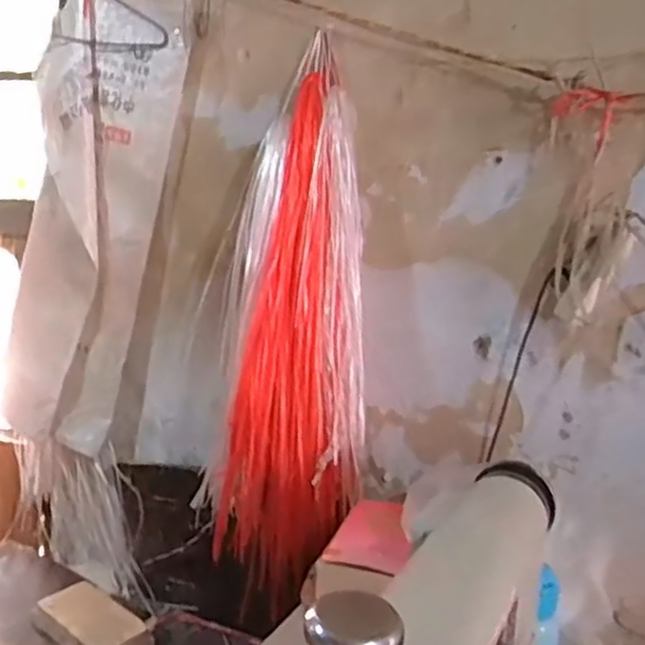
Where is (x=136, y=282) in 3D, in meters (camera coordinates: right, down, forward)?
(-0.399, -0.087, 1.437)

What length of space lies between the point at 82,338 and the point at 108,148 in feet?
1.354

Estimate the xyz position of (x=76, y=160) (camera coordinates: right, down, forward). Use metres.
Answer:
(-0.523, -0.345, 1.425)

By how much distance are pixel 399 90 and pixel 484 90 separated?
150 mm

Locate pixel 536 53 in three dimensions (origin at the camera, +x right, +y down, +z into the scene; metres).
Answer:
(0.346, -0.435, 1.086)

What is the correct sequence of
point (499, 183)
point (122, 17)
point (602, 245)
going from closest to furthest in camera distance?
point (602, 245), point (499, 183), point (122, 17)

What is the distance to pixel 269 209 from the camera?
118.3cm

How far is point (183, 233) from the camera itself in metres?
1.399

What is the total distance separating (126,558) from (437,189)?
1038 mm

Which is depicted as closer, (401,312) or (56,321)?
(401,312)

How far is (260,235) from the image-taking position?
46.56 inches

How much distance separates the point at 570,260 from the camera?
3.469 feet

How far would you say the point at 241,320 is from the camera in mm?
1166

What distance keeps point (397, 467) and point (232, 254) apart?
1.639ft

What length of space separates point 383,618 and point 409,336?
2.846 ft

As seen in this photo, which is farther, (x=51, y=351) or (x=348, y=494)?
(x=51, y=351)

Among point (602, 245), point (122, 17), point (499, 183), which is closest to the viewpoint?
point (602, 245)

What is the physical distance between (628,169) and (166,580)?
120.3 cm

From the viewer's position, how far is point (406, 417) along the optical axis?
1210 millimetres

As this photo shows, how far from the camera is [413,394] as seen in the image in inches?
48.31

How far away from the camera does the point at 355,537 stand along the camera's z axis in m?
0.925

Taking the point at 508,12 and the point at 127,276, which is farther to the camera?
the point at 127,276

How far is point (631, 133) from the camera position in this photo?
106.0cm
